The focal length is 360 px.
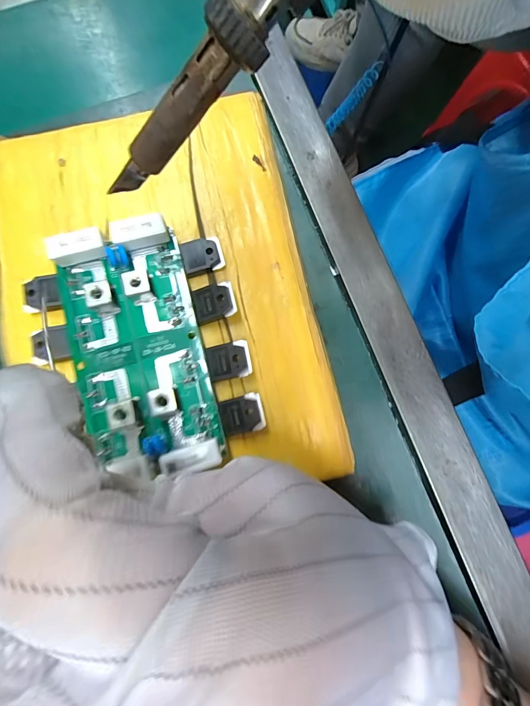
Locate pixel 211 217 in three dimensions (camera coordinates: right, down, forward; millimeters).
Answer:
(-25, -65, 173)

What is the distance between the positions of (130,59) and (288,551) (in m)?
0.263

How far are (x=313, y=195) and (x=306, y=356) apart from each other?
0.088m

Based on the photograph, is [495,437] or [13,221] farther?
[495,437]

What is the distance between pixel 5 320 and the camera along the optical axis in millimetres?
163

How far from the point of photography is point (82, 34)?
0.207m

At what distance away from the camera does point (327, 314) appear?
0.182 meters

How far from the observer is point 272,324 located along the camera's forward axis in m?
0.165

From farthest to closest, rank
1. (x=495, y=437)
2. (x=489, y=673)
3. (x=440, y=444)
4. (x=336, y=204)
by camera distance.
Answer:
(x=495, y=437) → (x=336, y=204) → (x=440, y=444) → (x=489, y=673)

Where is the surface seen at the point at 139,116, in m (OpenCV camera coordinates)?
(-0.064, -0.121, 0.185)

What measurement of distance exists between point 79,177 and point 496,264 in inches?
9.07

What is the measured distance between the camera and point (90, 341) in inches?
6.03

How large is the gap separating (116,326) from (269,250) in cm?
7.7

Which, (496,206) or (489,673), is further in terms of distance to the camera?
(496,206)

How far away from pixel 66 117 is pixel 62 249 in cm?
10.4

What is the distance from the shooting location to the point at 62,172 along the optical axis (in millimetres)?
176

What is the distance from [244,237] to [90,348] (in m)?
0.085

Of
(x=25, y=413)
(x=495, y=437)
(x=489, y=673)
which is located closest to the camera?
(x=25, y=413)

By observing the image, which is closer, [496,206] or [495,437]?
[496,206]

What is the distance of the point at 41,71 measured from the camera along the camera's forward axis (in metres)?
0.199

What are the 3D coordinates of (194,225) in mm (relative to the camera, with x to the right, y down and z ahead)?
(-34, -60, 171)

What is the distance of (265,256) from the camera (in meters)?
0.169

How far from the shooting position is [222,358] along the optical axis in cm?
15.4
